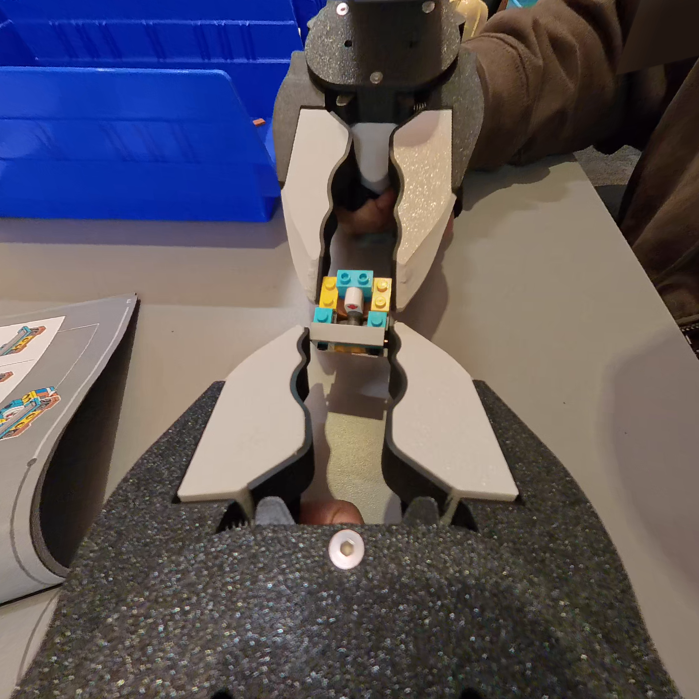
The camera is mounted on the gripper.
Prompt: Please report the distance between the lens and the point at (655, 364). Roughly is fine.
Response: 18 cm

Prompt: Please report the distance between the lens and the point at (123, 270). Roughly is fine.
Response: 23 cm

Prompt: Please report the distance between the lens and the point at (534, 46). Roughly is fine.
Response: 22 cm

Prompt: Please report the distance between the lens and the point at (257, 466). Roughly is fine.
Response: 7 cm

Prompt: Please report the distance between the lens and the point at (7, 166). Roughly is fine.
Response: 21 cm

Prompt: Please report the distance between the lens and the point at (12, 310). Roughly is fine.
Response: 21 cm

